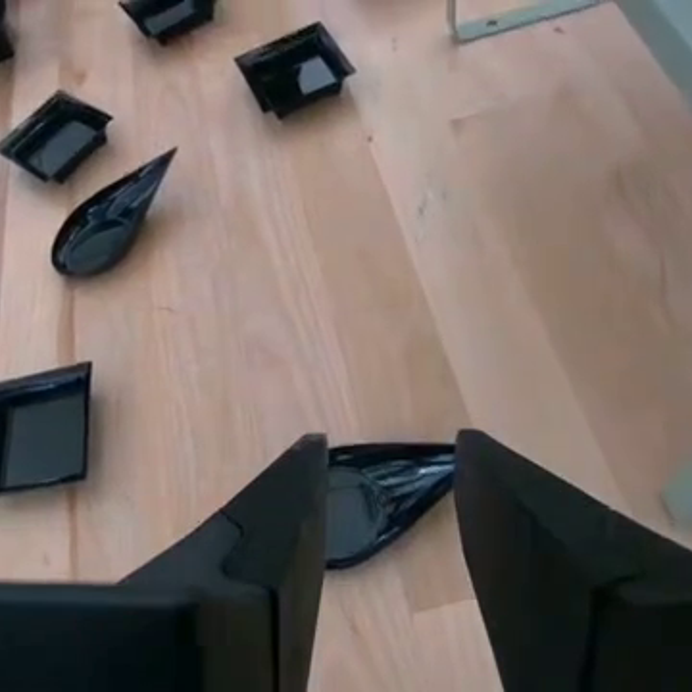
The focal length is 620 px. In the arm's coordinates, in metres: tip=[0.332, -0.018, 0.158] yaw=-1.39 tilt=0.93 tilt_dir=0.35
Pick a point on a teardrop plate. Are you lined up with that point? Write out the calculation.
Teardrop plate: pixel (379, 500)
Where the gripper would land if lowered vertically: (443, 603)
Gap right in the picture ~ -0.021 m
Gap up in the picture ~ 0.038 m
Picture right, in the arm's axes = (cos(yaw), sin(yaw)) = (cos(-1.39), sin(-1.39)) = (0.180, -0.984)
Picture up, in the arm's axes = (-sin(yaw), cos(yaw)) = (0.984, 0.180)
Move = gap right * picture right + gap up * picture up = -0.021 * (0.180, -0.984) + 0.038 * (0.984, 0.180) = (0.034, 0.028) m
Target = tip + move = (0.332, -0.018) + (0.034, 0.028) = (0.366, 0.010) m
Length of the move = sqrt(0.034**2 + 0.028**2) = 0.044 m
Lined up (within 0.02 m)? 0.044 >= 0.02, so no
